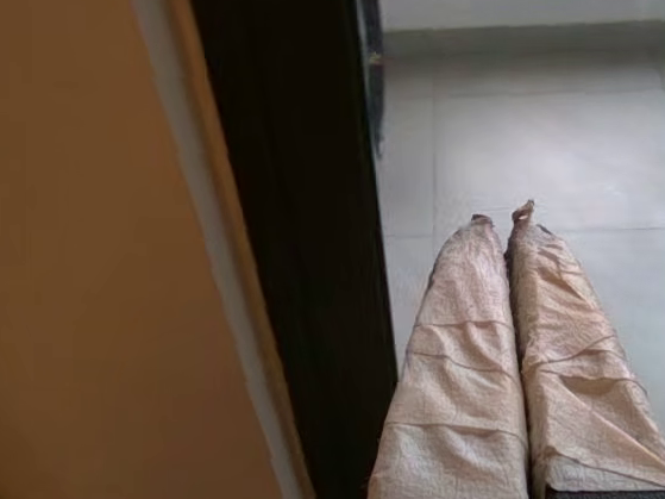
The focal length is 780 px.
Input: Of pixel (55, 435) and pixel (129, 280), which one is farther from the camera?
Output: Pixel (55, 435).
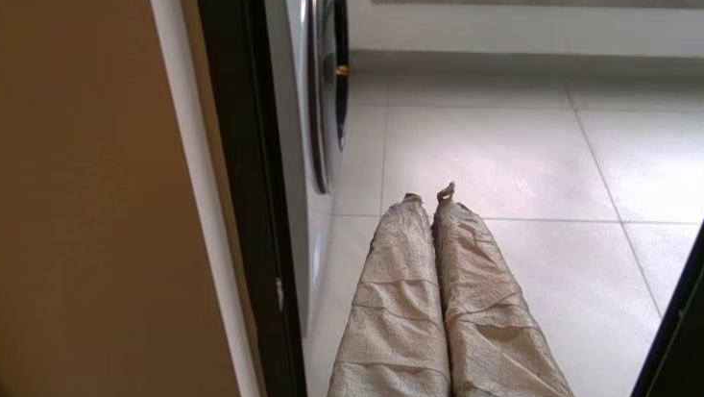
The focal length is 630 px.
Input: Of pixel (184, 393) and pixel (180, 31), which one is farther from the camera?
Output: Pixel (184, 393).
